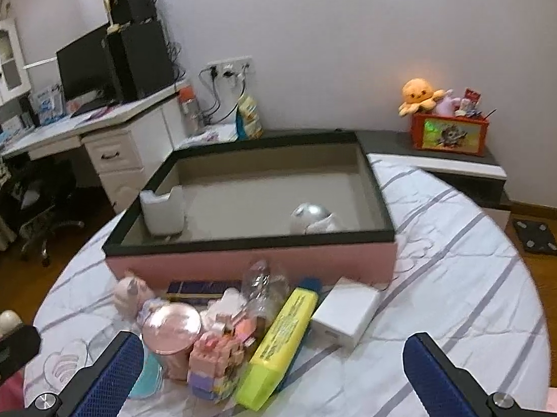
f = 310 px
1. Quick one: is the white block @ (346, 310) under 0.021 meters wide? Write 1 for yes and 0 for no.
0
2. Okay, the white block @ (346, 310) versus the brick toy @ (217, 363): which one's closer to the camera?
the brick toy
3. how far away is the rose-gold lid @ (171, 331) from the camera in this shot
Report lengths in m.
0.207 meters
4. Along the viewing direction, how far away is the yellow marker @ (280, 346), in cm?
21.1 centimeters
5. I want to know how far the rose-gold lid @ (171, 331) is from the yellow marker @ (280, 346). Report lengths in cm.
7.7 centimeters
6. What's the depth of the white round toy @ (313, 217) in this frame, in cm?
28.4 centimeters
